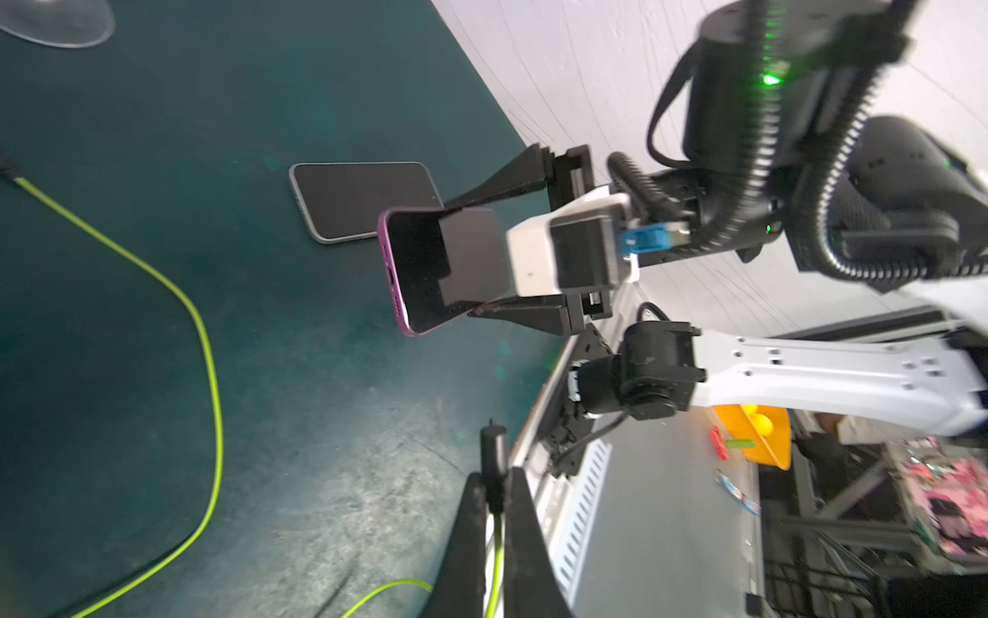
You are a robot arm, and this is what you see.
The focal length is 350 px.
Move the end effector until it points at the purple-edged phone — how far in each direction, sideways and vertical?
Left 0.032 meters, up 0.002 meters.

